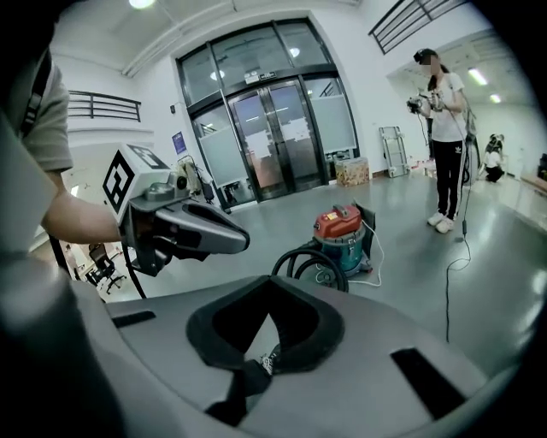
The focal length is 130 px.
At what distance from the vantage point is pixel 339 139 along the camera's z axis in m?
2.54

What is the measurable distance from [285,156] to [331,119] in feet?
4.49

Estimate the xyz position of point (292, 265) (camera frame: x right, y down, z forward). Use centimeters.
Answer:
(14.7, 33.5, 78.8)

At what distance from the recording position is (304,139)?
259.3 centimetres

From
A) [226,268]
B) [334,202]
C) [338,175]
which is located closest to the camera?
[226,268]

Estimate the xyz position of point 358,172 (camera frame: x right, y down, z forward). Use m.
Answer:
(1.843, -0.848, 2.320)

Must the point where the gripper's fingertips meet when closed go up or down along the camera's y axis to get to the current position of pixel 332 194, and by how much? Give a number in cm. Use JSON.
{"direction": "up", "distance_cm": 40.6}

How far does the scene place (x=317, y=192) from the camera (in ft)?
8.75

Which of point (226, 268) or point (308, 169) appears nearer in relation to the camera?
point (226, 268)

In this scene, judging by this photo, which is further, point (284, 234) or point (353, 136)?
point (353, 136)

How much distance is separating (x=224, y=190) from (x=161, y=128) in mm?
2220

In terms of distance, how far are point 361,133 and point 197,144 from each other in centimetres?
374.1

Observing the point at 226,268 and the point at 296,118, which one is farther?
the point at 296,118

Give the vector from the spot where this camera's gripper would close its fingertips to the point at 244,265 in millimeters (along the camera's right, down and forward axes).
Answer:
(-254, 478, 1142)

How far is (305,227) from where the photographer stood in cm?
158.7

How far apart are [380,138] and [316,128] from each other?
1502 millimetres

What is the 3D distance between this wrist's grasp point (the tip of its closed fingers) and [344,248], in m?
0.72

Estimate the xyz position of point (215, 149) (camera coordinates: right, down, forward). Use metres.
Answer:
(-1.275, -1.515, 2.766)

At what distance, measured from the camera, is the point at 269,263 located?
1.17 metres

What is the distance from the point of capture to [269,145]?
8.806 ft

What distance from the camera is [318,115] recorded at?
2368 mm

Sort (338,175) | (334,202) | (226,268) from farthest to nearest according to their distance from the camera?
(338,175), (334,202), (226,268)

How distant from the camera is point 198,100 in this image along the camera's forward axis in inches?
88.10

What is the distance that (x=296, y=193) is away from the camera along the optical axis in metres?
2.98

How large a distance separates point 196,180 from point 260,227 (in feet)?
5.47

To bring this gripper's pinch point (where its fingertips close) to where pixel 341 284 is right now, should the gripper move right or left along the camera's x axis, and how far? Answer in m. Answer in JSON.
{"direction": "right", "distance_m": 0.369}

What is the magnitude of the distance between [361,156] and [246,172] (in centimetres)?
273.1
